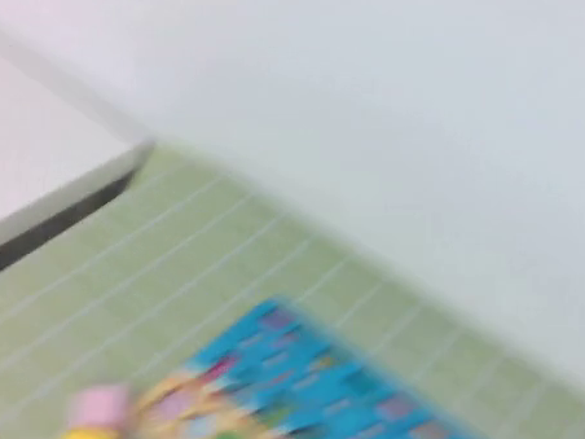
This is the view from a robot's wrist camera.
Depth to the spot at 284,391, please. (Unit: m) 0.678 metres, roughly.
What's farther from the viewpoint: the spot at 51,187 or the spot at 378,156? The spot at 51,187, by depth.
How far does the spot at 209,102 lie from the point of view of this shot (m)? Approximately 0.833 metres.
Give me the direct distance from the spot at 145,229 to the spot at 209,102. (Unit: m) Looks like 0.150 metres.
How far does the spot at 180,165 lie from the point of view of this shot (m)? 0.879 metres or so.
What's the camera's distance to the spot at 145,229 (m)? Approximately 0.801 metres.
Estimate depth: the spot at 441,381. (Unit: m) It's about 0.710 metres away.
